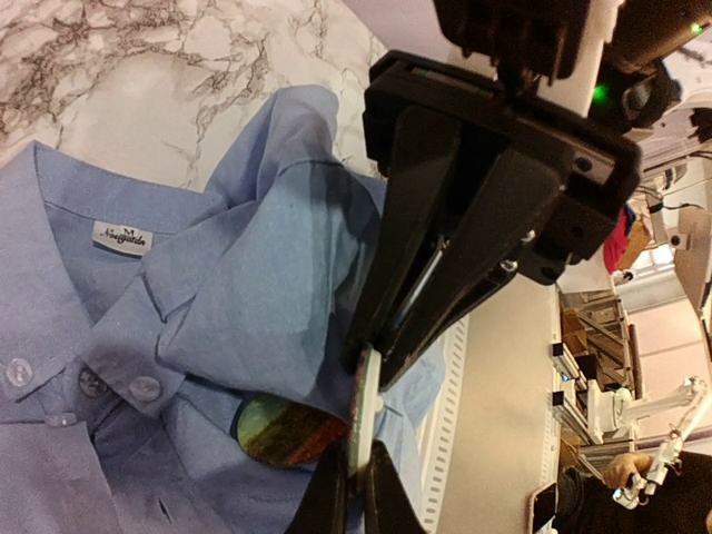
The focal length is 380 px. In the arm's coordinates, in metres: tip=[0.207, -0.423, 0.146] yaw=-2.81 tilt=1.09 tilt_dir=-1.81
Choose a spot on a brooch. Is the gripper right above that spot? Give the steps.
Brooch: at (292, 436)
Spot straight below the gripper: (307, 452)
Error right in the image ≈ -0.006 m
Error up in the image ≈ 0.005 m
Image right, in the arm's axes = (cos(yaw), sin(yaw)) = (cos(-2.81), sin(-2.81)) = (-0.946, -0.326)
Image up, in the arm's axes = (-sin(yaw), cos(yaw)) = (0.326, -0.946)
Move = error right × image right + error up × image up = -0.006 × (-0.946, -0.326) + 0.005 × (0.326, -0.946) = (0.007, -0.003) m
New position = tip + move = (0.207, -0.423) + (0.007, -0.003) = (0.214, -0.426) m
Distance to move = √(0.007² + (-0.003)²) = 0.008 m
Lined up (within 0.02 m)? 0.008 < 0.02, so yes
